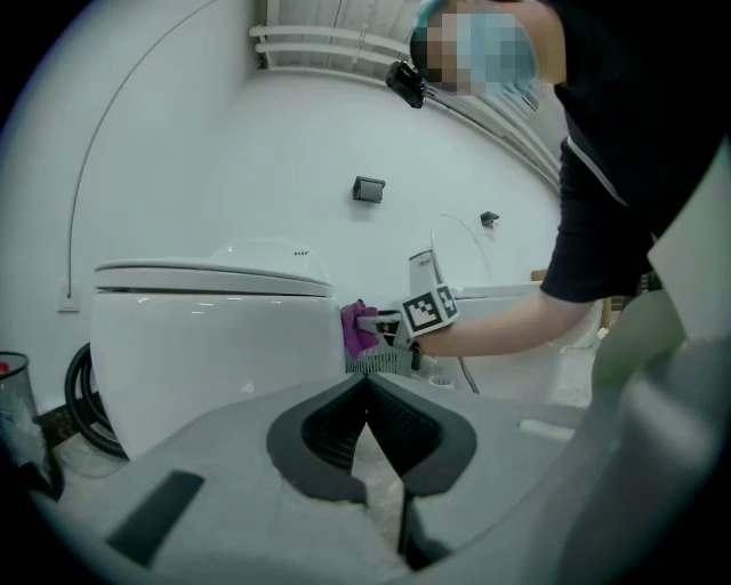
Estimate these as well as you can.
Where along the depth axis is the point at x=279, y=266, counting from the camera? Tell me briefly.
Somewhere near 0.528m.
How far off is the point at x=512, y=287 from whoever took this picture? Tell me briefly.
0.395m from the camera.
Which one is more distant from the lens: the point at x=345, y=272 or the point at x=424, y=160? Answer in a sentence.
It's the point at x=424, y=160.
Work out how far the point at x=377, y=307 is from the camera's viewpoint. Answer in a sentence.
That's 0.965m.
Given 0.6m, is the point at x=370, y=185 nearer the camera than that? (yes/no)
no
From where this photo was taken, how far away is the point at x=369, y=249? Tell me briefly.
Depth: 0.978m.
